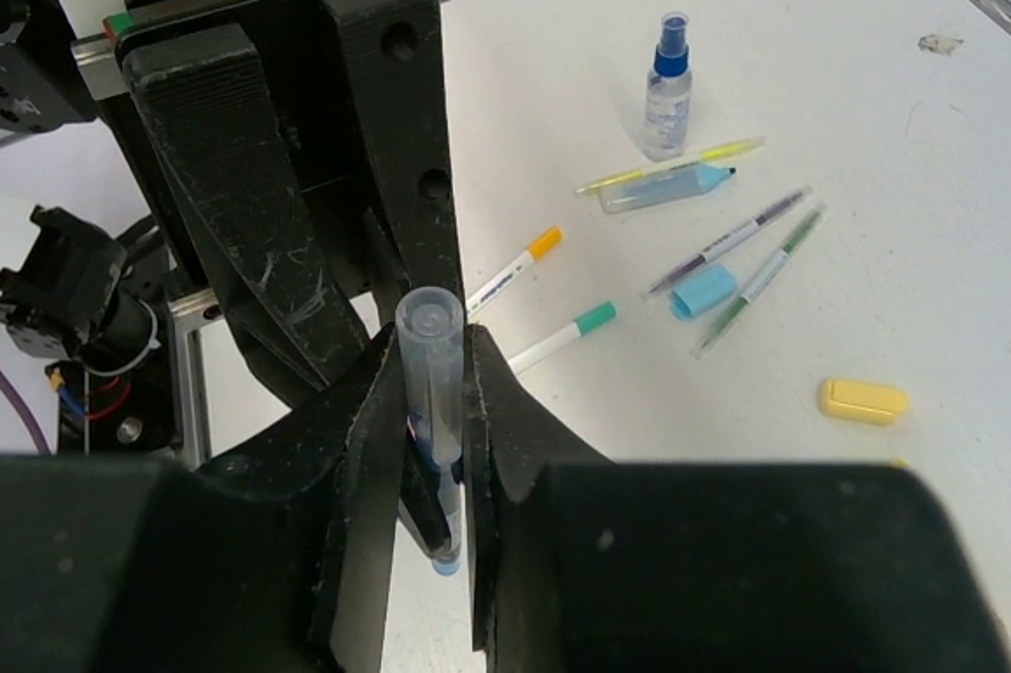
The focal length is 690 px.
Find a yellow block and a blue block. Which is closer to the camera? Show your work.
Yellow block: pixel (863, 399), depth ~ 41.4 cm
Blue block: pixel (705, 292), depth ~ 47.1 cm
Depths: 41.4 < 47.1
Closer to the camera: yellow block
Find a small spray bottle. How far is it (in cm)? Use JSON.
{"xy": [667, 88], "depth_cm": 48.4}
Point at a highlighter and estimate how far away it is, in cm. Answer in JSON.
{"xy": [662, 184], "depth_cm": 52.6}
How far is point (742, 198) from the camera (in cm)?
51.8
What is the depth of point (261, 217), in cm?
13.5
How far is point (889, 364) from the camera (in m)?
0.436
